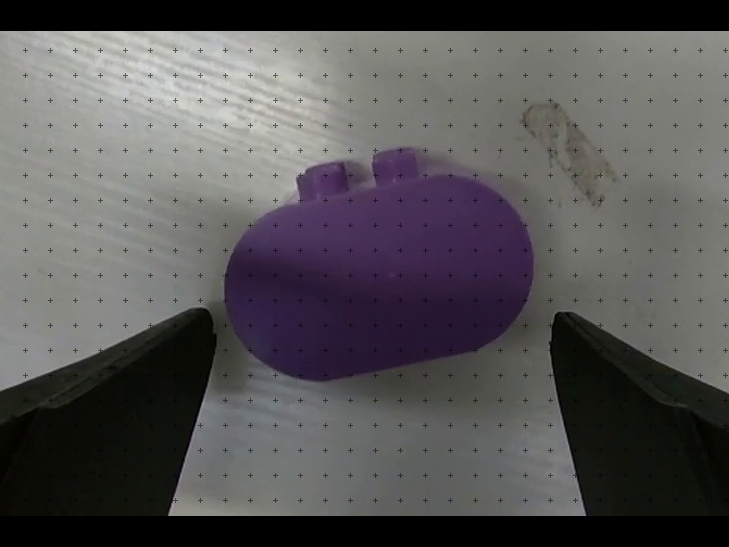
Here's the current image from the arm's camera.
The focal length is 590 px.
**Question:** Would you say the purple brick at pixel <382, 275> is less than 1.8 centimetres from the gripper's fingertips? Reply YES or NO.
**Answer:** NO

